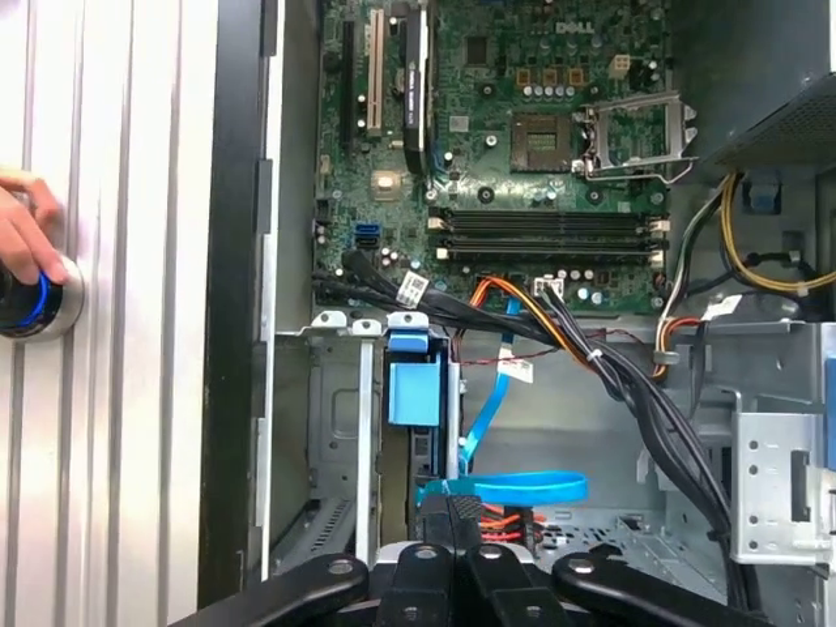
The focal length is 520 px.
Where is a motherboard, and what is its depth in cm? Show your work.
Pixel: (494, 131)
Endpoints: (319, 145), (664, 158)
Size in the image = sqrt((664 - 319)**2 + (158 - 145)**2) = 345 px
Real size ~ 23.5 cm
Depth = focal length * real size / size in the image = 520 * 23.5 / 345 = 35.4 cm
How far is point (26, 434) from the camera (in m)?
0.393
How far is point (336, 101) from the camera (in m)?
0.370
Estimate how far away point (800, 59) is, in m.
0.234
